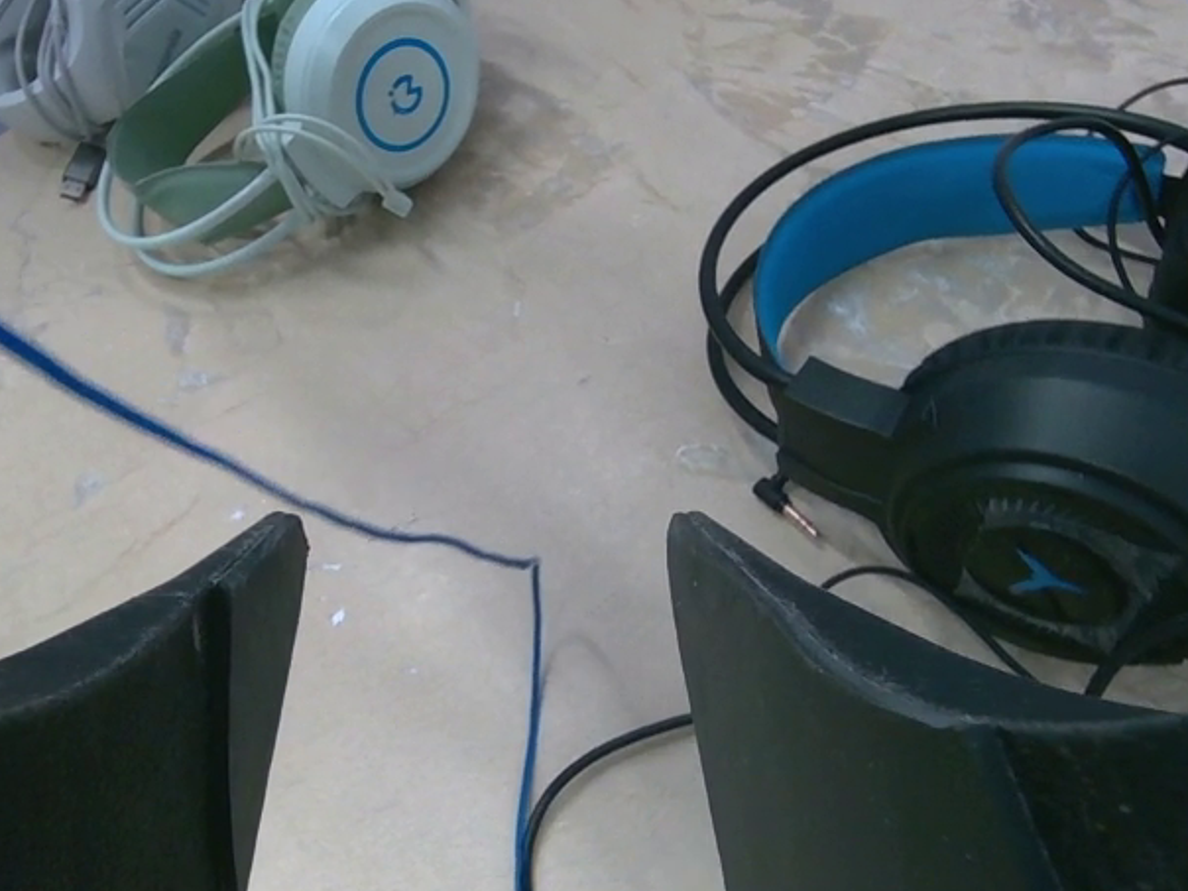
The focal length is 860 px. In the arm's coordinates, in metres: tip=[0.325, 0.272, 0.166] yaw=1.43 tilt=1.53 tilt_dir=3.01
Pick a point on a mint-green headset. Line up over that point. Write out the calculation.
Mint-green headset: pixel (358, 85)
Going straight down, the gripper lands at: (610, 770)
Gap right in the picture ≈ -0.077 m
Gap up in the picture ≈ 0.279 m
Picture right, in the arm's axes = (cos(yaw), sin(yaw)) = (cos(1.43), sin(1.43)) = (0.140, 0.990)
Picture up, in the arm's axes = (-sin(yaw), cos(yaw)) = (-0.990, 0.140)
Move = gap right * picture right + gap up * picture up = -0.077 * (0.140, 0.990) + 0.279 * (-0.990, 0.140) = (-0.287, -0.037) m
Goal = tip + move = (0.325, 0.272) + (-0.287, -0.037) = (0.038, 0.235) m
Distance to move = sqrt((-0.287)^2 + (-0.037)^2) = 0.289 m
Lined up to begin with (within 0.02 m)? 0.289 >= 0.02, so no
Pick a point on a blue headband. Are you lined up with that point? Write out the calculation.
Blue headband: pixel (909, 197)
Going straight down, the gripper lands at: (610, 770)
Gap right in the picture ≈ 0.140 m
Gap up in the picture ≈ 0.197 m
Picture right, in the arm's axes = (cos(yaw), sin(yaw)) = (cos(1.43), sin(1.43)) = (0.140, 0.990)
Picture up, in the arm's axes = (-sin(yaw), cos(yaw)) = (-0.990, 0.140)
Move = gap right * picture right + gap up * picture up = 0.140 * (0.140, 0.990) + 0.197 * (-0.990, 0.140) = (-0.175, 0.166) m
Goal = tip + move = (0.325, 0.272) + (-0.175, 0.166) = (0.150, 0.438) m
Distance to move = sqrt((-0.175)^2 + 0.166^2) = 0.241 m
Lined up (within 0.02 m)? 0.241 >= 0.02, so no
